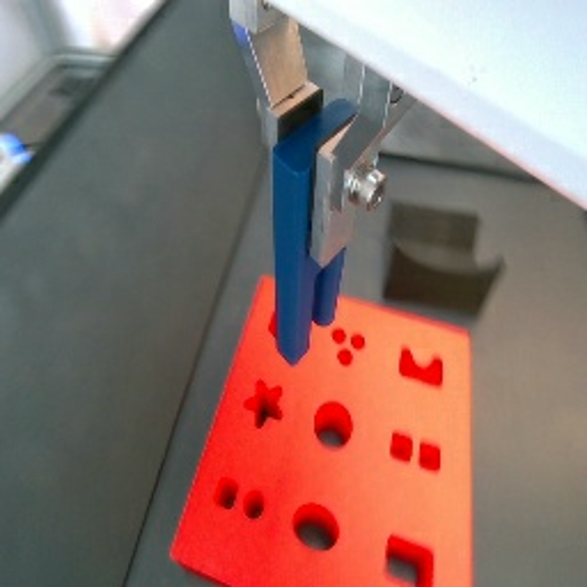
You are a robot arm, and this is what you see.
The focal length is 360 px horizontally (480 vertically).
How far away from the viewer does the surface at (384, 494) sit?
approximately 30.3 centimetres
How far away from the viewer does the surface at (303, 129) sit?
approximately 13.0 centimetres
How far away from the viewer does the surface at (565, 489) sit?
approximately 34.7 centimetres
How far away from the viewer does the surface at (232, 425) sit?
approximately 33.6 centimetres
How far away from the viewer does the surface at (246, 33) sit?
approximately 11.1 centimetres
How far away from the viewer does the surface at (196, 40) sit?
approximately 52.8 centimetres
